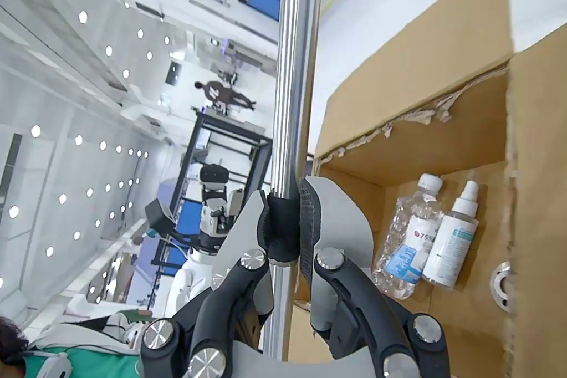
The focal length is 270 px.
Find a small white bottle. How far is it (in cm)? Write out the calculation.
Location: (458, 227)
Endpoints: (436, 283), (475, 182)
Size in pixels = √((475 - 436)² + (283 - 182)²) = 108 px
Physical size ≈ 13.2 cm
Depth = focal length · physical size / size in pixels = 270 · 13.2 / 108 = 33.0 cm
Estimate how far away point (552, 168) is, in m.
0.147
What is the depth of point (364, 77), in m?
0.364
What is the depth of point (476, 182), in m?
0.339
